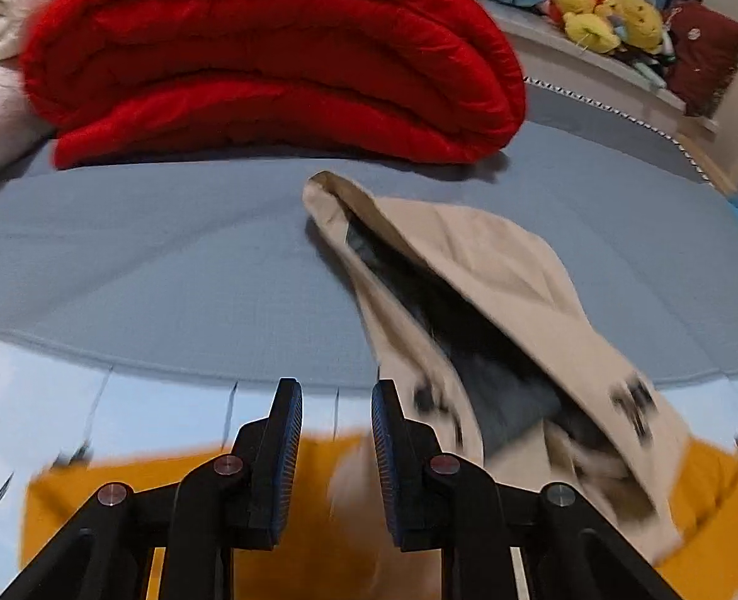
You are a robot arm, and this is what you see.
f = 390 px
1. Between the surface at [317, 469] and the folded red quilt located at [271, 45], which is nearer the lens? Answer in a sentence.
I'd say the surface at [317, 469].
2. Between the surface at [388, 371] and the surface at [285, 28], which is nearer the lens? Answer in a sentence.
I'd say the surface at [388, 371].
3. Between the surface at [324, 594] and the surface at [111, 462], which is nearer the lens? Answer in a sentence.
I'd say the surface at [324, 594].
4. Between the surface at [81, 128] and the surface at [507, 384], which is nearer the lens? Answer in a sentence.
I'd say the surface at [507, 384].
5. How far is it from the surface at [285, 28] over to the folded red quilt located at [271, 45]? In cm, please. Tell me briefly.
Roughly 2.4 cm in a straight line.
6. I need the actual distance from the surface at [507, 384] to the surface at [81, 128], not the on-screen one. In cm, please. Tell me briefly.
About 50.1 cm.
